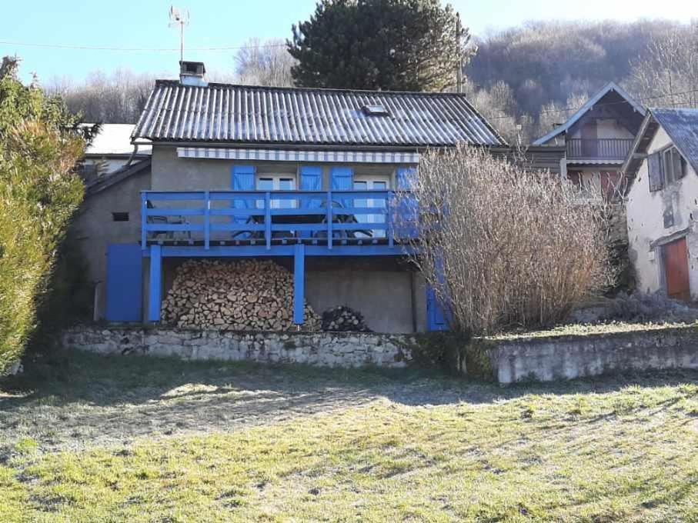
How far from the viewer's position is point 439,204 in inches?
485

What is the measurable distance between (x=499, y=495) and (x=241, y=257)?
29.9 ft

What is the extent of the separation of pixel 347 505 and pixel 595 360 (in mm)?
6390

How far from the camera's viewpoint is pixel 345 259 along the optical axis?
14805mm

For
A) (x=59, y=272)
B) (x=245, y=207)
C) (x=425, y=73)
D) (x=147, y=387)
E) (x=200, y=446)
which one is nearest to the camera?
(x=200, y=446)

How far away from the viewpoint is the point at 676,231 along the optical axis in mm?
17797

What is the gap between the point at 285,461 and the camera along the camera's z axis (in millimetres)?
6891

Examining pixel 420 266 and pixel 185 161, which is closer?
pixel 420 266

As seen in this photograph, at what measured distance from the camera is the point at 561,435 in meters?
7.58

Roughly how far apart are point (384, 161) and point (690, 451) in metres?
10.1

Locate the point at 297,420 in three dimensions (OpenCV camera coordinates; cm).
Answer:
(-62, 192, 854)

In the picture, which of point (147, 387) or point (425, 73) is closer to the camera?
point (147, 387)

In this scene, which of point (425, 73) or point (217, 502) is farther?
point (425, 73)

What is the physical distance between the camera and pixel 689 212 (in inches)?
677

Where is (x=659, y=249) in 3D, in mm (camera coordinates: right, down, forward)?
(8254, -317, 18750)

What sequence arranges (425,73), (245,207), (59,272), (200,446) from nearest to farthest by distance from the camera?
1. (200,446)
2. (59,272)
3. (245,207)
4. (425,73)

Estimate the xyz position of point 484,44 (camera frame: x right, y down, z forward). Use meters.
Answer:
(13.12, -21.07, 68.44)

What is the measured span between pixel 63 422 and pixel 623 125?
90.5 ft

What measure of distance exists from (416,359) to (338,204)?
3.72m

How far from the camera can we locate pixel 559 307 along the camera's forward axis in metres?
12.4

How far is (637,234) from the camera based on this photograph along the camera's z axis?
792 inches

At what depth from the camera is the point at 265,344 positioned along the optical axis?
1236 centimetres

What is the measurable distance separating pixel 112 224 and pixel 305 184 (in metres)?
4.53
